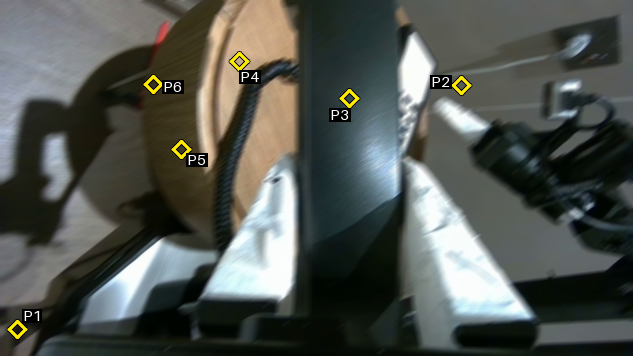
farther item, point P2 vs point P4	point P2
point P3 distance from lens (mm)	94
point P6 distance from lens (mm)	329
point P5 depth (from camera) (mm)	290
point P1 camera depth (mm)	673
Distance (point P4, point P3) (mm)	228
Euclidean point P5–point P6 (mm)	91
